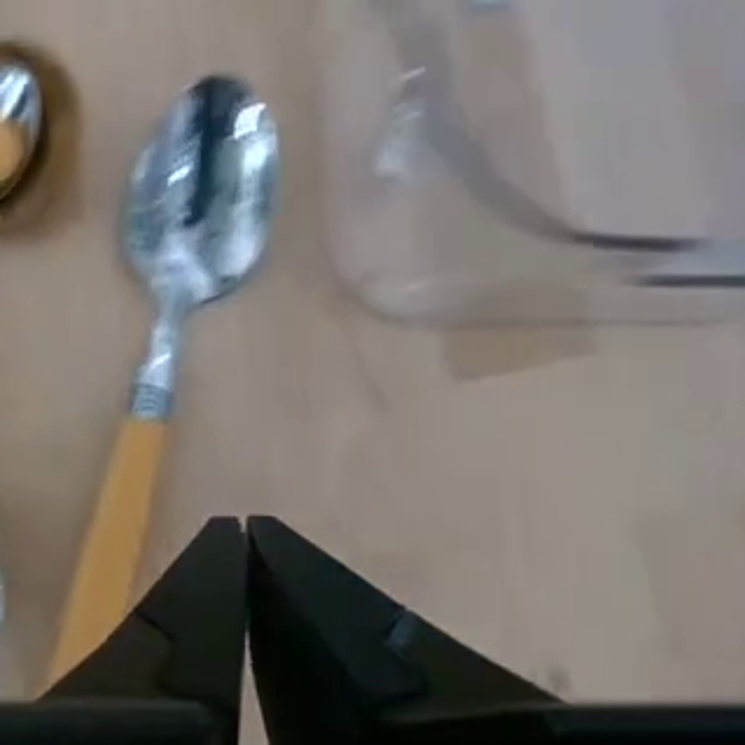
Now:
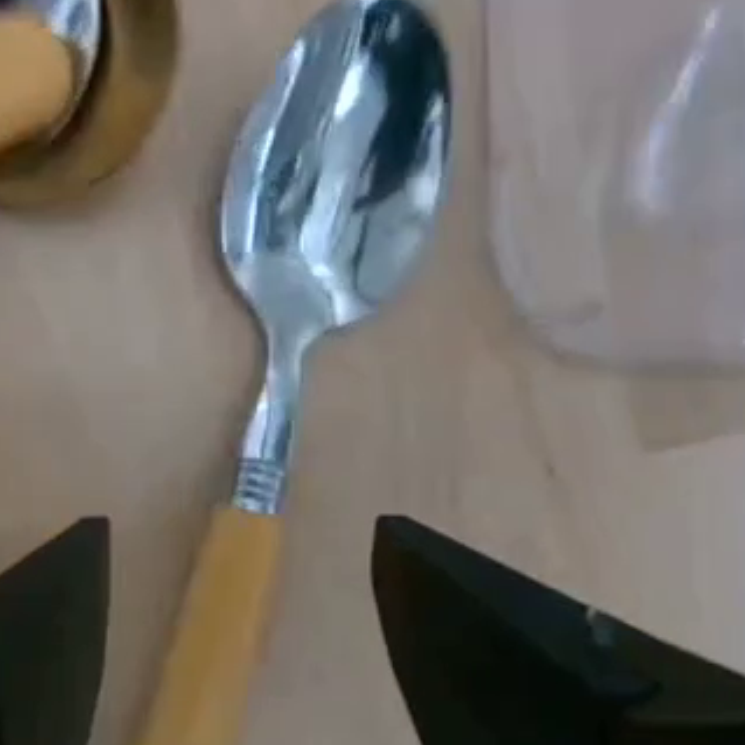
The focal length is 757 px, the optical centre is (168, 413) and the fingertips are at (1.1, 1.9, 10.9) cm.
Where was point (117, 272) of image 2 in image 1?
[61, 269]
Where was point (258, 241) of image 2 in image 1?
[146, 244]
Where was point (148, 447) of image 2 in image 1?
[81, 379]
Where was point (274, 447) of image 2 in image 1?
[161, 377]
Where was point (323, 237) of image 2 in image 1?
[189, 239]
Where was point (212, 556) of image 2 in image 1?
[121, 448]
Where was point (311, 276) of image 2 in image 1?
[186, 266]
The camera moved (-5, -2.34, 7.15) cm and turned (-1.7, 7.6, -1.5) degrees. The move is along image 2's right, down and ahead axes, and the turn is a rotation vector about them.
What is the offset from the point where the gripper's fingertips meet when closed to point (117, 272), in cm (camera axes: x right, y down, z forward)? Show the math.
Same point in image 1: (61, 269)
Lens distortion: small
With the camera's turn undone = (61, 269) rotated by (1.7, -7.6, 1.5) degrees = (-41, 237)
Shift in x = -41 - 117 = -158 px
Pixels from centre = -41 - 168 = -209 px
Depth = (focal length * move right - pixels from centre * move ahead) / shift = (757 * (-5) - (-209) * 7.15) / (-158) = (-3785 - (-1494.35)) / (-158) = -2290.65 / (-158) = 14.5 cm
Right of the camera = (x - centre x) * depth / focal length = (117 - 168) * 14.5 / 757 = -1.0 cm
Down from the camera = (y - centre y) * depth / focal length = (272 - 413) * 14.5 / 757 = -2.7 cm
From the fingertips = (right, down, depth) - fingertips = (-1.0, -2.7, 14.5) - (1.1, 1.9, 10.9) = (-2.1, -4.6, 3.6) cm
Between the fingers? no
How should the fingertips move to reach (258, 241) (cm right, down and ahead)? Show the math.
Same point in image 1: (146, 244)
Lens distortion: small
With the camera's turn undone = (146, 244) rotated by (1.7, -7.6, 1.5) degrees = (49, 216)
Shift in x = 49 - 258 = -209 px
Pixels from centre = 49 - 168 = -119 px
Depth = (focal length * move right - pixels from centre * move ahead) / shift = (757 * (-5) - (-119) * 7.15) / (-209) = (-3785 - (-850.85)) / (-209) = -2934.15 / (-209) = 14.0 cm
Right of the camera = (x - centre x) * depth / focal length = (258 - 168) * 14.0 / 757 = 1.7 cm
Down from the camera = (y - centre y) * depth / focal length = (241 - 413) * 14.0 / 757 = -3.2 cm
From the fingertips = (right, down, depth) - fingertips = (1.7, -3.2, 14.0) - (1.1, 1.9, 10.9) = (0.6, -5.1, 3.1) cm
Between the fingers? no
